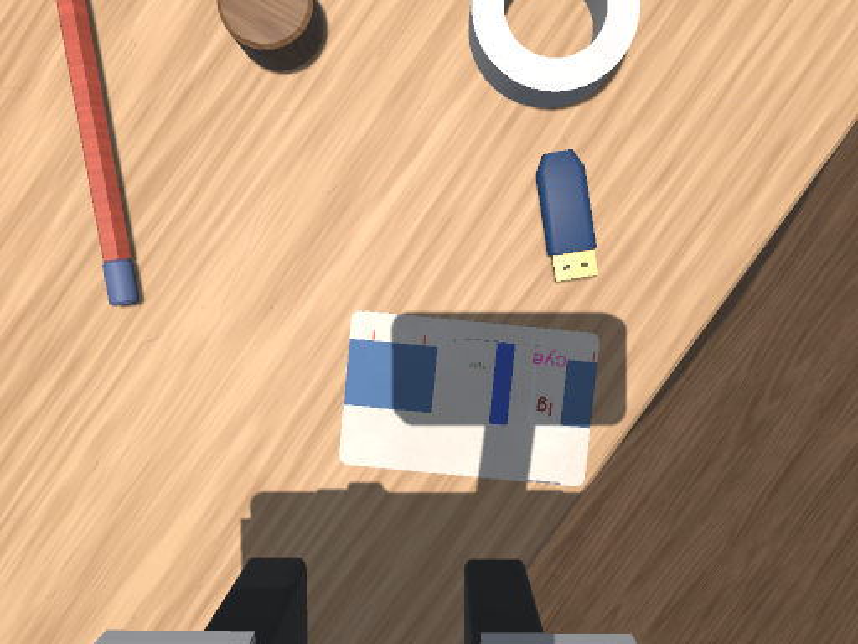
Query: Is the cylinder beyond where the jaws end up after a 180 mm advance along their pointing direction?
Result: No
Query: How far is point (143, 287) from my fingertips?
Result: 150 mm
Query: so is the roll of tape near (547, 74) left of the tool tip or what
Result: No
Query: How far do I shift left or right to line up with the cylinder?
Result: Left by 39 mm
